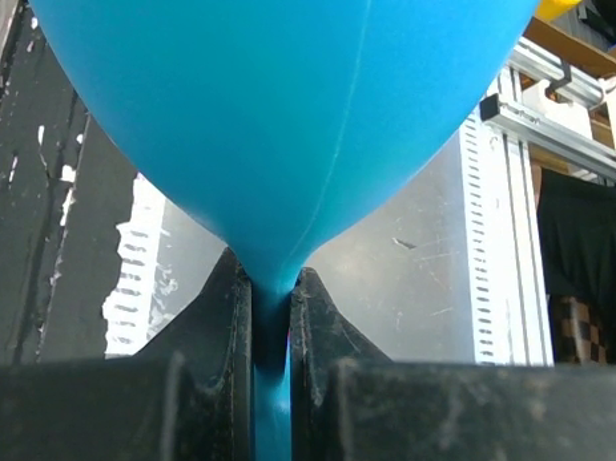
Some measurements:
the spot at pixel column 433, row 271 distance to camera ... 58.3 centimetres.
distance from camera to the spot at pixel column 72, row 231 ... 39.4 centimetres.
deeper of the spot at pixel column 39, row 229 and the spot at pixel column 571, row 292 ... The spot at pixel column 571, row 292.
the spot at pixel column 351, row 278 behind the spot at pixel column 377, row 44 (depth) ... 46.3 centimetres.
